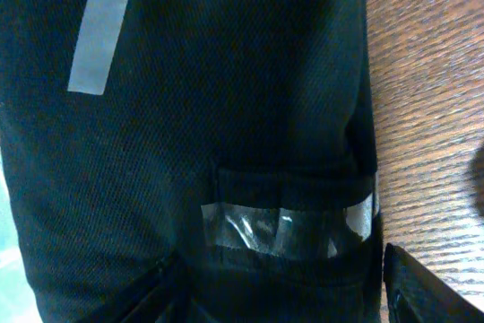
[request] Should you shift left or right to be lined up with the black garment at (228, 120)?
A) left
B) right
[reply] A) left
